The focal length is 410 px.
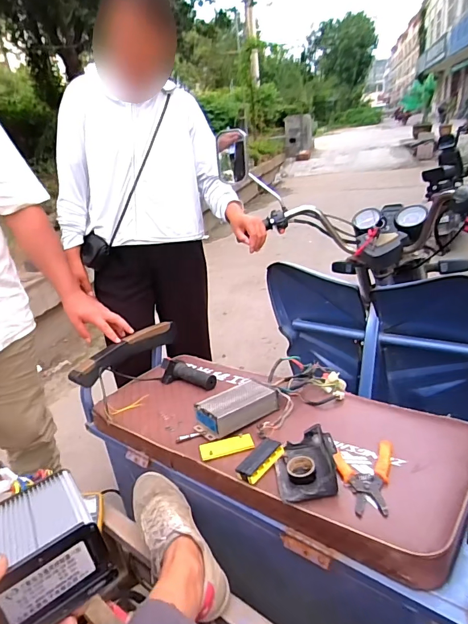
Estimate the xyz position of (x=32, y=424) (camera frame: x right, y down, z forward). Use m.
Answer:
(-0.559, 0.313, 1.138)

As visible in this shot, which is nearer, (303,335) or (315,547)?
(315,547)

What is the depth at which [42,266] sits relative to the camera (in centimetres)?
103.6

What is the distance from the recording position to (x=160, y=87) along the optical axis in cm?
120.5

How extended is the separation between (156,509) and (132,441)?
15.6cm

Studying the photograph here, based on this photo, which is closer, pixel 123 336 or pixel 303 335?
pixel 123 336

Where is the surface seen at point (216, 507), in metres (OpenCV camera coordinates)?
(-0.031, 0.346, 0.727)

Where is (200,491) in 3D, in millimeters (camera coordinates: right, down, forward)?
(-62, 329, 750)

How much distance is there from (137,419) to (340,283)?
676mm

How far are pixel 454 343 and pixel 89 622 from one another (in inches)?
39.11

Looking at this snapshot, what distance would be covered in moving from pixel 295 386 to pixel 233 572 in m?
0.363

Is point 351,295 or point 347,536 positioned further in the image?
point 351,295

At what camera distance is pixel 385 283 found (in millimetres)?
1178

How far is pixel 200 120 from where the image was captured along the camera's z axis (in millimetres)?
1285

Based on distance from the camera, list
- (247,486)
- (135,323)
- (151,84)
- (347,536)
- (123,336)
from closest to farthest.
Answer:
(347,536) → (247,486) → (123,336) → (151,84) → (135,323)

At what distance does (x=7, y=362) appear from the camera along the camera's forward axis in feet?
3.456

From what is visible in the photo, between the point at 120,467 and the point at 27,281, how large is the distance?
1865 mm

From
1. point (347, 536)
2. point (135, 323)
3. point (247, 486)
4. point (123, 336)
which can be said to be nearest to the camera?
point (347, 536)

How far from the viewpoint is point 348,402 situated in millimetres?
830

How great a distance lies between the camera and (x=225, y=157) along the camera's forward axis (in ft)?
6.457

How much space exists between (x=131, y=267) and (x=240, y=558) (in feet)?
2.859

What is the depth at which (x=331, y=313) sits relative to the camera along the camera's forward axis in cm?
127.0

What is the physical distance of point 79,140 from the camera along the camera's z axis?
119.9 cm
